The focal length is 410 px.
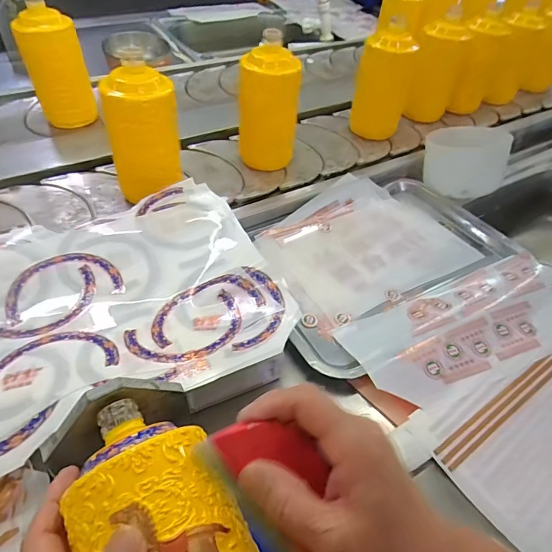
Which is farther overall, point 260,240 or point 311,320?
point 260,240

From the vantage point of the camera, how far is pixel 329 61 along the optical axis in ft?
3.38

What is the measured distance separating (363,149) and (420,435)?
1.679ft

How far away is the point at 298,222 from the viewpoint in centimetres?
59.0

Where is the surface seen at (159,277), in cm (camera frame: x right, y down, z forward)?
(-12.8, 0.1, 44.6)

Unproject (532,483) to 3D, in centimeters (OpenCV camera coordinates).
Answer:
(22.9, 18.6, 36.3)

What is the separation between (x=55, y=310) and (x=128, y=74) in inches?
11.13

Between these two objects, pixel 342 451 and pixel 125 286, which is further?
pixel 125 286

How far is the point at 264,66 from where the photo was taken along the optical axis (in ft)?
1.84

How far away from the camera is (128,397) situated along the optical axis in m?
0.27

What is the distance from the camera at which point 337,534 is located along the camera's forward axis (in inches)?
7.57

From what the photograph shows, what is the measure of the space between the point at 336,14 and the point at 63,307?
1431mm

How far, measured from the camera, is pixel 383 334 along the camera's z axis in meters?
0.45

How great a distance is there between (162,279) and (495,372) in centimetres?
36.6

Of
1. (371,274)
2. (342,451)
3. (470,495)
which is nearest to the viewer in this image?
(342,451)

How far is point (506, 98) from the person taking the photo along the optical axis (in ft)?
3.01

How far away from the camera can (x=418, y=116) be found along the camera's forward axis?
80.5 centimetres

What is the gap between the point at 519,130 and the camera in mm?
853

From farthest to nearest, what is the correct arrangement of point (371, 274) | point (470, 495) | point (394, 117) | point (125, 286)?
point (394, 117)
point (371, 274)
point (125, 286)
point (470, 495)

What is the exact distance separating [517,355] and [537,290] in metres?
0.12

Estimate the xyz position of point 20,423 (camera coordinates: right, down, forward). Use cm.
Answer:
(-19.2, 11.1, 30.6)

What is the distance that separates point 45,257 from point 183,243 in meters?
0.15

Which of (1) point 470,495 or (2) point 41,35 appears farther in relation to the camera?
(2) point 41,35
